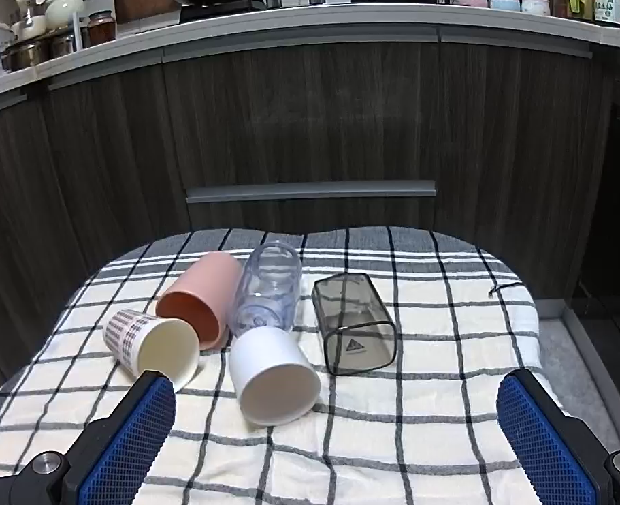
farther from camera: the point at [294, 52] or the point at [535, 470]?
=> The point at [294, 52].
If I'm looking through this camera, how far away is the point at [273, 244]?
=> About 22.6 inches.
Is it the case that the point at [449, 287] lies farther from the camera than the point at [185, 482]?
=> Yes.
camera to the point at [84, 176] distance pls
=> About 38.5 inches.
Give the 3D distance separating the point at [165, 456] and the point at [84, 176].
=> About 35.6 inches.
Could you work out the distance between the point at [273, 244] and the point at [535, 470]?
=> About 20.1 inches.
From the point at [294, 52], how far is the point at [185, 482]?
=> About 30.5 inches.
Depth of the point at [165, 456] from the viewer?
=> About 11.9 inches.
